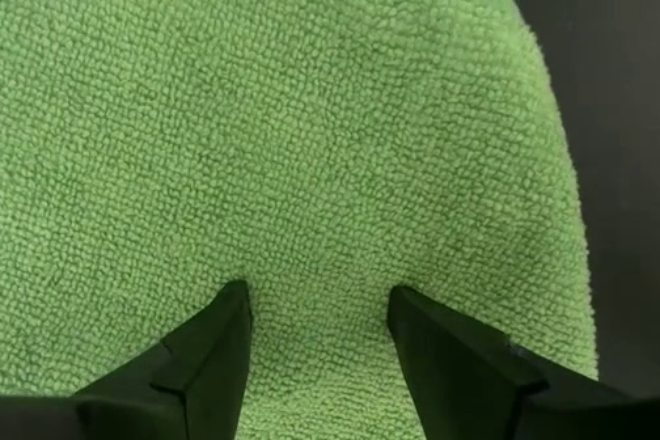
Query: Where does the green cloth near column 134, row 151 sit relative to the end effector, in its frame, along all three axes?
Result: 1.9 inches to the left, 1.6 inches up, 0.4 inches forward
